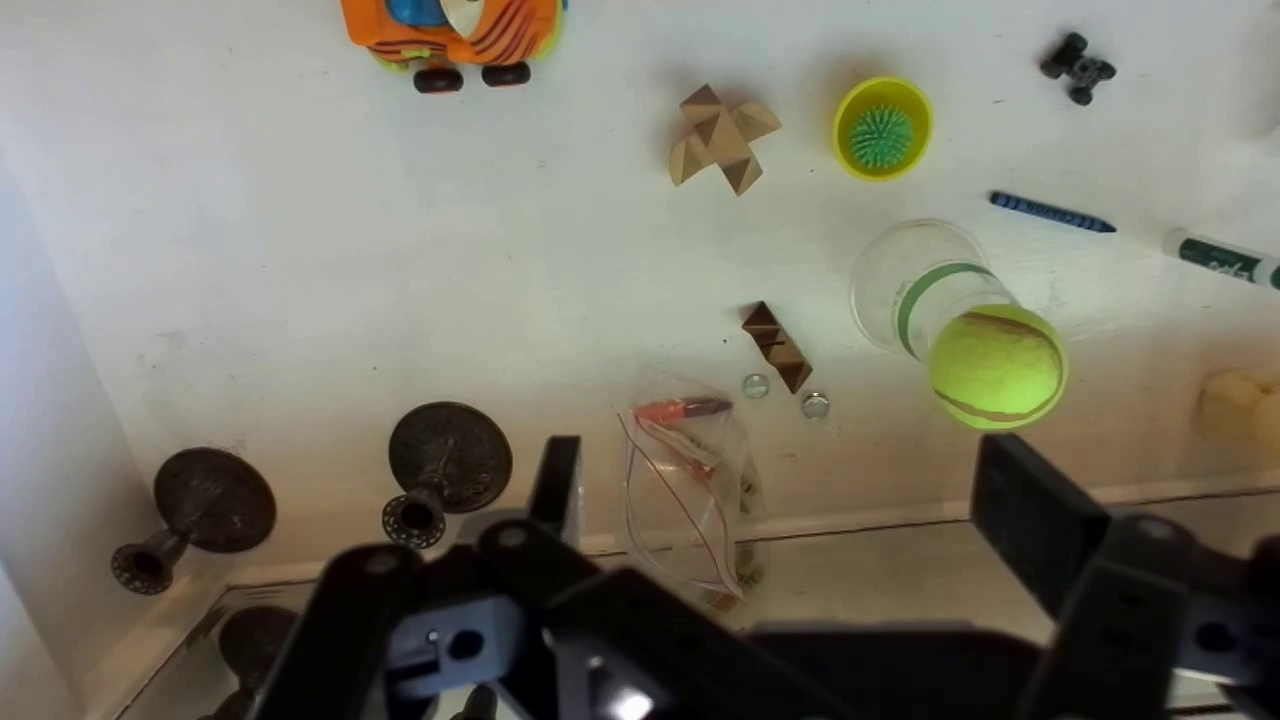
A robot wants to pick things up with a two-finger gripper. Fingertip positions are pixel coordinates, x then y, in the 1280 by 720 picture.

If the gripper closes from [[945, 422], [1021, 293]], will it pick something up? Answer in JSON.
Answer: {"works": true}

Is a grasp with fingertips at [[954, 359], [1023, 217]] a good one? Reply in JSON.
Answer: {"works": false, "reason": "finger_hits_object"}

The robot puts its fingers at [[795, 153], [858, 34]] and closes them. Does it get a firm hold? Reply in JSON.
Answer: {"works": false, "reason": "slips"}

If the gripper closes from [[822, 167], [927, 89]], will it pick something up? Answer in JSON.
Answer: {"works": true}

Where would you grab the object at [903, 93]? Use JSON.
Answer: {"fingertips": [[851, 192], [896, 60]]}

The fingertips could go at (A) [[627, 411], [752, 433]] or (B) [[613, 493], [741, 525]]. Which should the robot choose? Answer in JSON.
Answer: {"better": "B", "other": "off_balance"}

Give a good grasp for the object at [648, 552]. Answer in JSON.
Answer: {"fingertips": [[614, 498], [744, 521]]}

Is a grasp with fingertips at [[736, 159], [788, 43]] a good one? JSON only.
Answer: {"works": false, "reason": "finger_hits_object"}

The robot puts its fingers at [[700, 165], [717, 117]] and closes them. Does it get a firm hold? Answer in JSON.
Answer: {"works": false, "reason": "too_narrow"}

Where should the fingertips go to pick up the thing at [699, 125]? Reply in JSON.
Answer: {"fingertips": [[666, 194], [775, 93]]}

